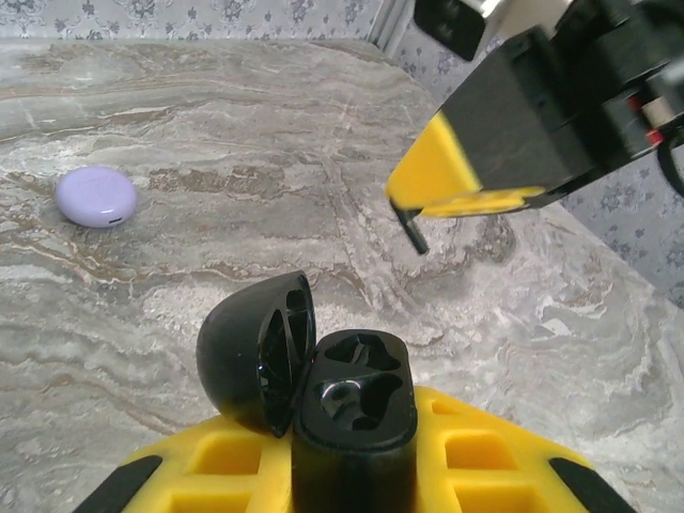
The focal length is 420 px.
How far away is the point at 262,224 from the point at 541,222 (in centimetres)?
37.1

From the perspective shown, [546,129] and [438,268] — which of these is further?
[438,268]

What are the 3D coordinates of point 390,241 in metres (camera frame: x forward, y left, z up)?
(0.399, -0.041, 0.015)

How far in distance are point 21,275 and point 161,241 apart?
0.084m

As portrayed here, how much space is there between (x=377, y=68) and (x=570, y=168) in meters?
0.554

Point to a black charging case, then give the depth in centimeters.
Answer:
(356, 398), 7.6 centimeters

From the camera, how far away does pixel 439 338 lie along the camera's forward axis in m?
0.346

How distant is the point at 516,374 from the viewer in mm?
353

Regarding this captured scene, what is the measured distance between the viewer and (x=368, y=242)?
0.386 metres

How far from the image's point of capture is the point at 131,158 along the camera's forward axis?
1.121 ft

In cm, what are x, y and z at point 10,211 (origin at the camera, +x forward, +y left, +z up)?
(27.2, 22.1, 3.0)

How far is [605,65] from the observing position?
0.475 feet

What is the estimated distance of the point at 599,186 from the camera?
0.621m

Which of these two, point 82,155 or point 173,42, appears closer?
point 82,155

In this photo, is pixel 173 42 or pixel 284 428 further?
pixel 173 42

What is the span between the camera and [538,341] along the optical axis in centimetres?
39.1

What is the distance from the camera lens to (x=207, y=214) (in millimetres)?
335

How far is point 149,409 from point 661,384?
47.1cm
